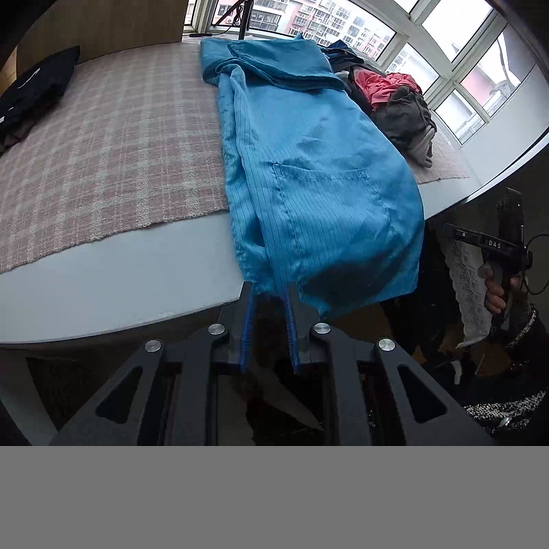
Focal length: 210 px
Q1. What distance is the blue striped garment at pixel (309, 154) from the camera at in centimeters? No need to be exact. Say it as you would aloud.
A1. twenty-three centimetres

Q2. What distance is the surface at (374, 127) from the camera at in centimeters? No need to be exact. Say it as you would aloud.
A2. twenty-eight centimetres

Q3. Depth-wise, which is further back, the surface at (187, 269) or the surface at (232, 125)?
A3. the surface at (232, 125)

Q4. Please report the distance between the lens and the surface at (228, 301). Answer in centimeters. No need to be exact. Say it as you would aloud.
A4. fifteen centimetres

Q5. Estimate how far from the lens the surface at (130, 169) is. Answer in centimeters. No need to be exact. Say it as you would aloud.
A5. seventeen centimetres

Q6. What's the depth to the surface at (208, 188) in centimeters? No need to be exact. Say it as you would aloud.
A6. nineteen centimetres

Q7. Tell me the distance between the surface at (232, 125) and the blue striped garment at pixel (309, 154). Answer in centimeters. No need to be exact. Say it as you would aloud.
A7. nine centimetres

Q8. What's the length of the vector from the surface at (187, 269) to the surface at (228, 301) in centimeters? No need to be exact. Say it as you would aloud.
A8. four centimetres

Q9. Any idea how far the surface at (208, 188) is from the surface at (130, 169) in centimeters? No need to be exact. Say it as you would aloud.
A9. eight centimetres

